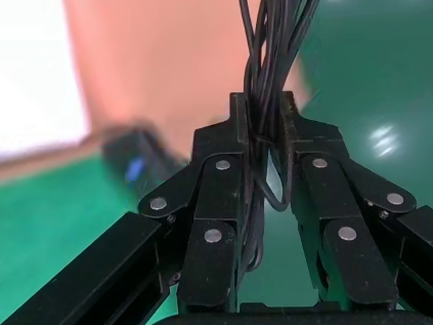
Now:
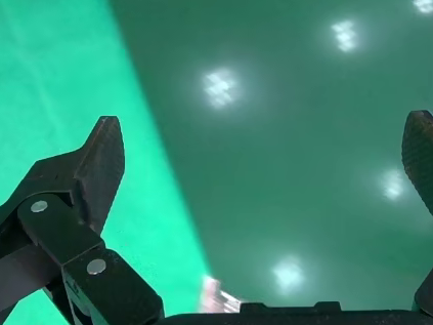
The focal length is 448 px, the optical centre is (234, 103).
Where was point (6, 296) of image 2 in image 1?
on the gripper
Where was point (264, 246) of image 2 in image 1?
out of view
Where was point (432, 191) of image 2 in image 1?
on the gripper
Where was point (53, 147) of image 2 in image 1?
hidden
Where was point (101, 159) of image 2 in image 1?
on the gripper
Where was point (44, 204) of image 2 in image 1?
on the gripper
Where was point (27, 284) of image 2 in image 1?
on the gripper
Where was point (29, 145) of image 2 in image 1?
hidden
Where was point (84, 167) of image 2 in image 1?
on the gripper
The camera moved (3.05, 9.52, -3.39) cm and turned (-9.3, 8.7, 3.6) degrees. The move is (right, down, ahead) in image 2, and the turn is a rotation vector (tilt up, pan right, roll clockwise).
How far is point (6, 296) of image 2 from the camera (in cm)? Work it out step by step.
Same point in image 1: it moves with the camera, so can't triangulate
Depth ≈ 9.6 cm
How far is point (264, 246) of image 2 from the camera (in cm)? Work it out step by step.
Same point in image 1: out of view, so can't triangulate
Depth ≈ 62.0 cm
